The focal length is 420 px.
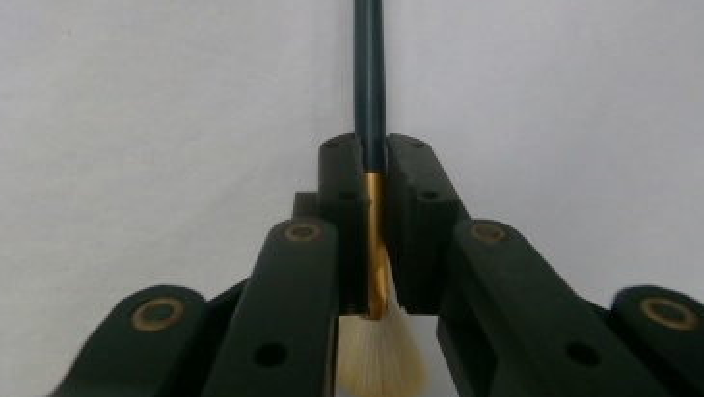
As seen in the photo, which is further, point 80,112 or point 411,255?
point 80,112

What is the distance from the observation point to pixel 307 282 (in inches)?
2.57

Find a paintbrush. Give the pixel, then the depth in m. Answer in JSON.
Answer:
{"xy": [369, 74], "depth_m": 0.112}

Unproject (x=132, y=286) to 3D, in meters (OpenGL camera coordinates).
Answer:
(-0.060, -0.024, -0.113)

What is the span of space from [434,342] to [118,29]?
12.2cm

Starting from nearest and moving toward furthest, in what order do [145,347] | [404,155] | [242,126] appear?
[145,347] < [404,155] < [242,126]

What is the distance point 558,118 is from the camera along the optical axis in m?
0.13

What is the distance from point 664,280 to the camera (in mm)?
125

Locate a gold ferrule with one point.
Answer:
(375, 259)

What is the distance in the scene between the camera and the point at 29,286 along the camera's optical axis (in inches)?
4.35

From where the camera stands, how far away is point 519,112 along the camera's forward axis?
0.13 metres

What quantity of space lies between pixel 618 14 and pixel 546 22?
2.3cm

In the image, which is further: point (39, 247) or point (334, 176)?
point (39, 247)

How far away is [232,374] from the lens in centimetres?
4.9

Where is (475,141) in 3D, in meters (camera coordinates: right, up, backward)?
(0.036, 0.017, -0.124)

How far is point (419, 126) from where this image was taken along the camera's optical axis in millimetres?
123

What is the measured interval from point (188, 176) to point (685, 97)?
151mm

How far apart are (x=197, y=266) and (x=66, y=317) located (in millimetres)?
37

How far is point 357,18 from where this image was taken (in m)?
0.12
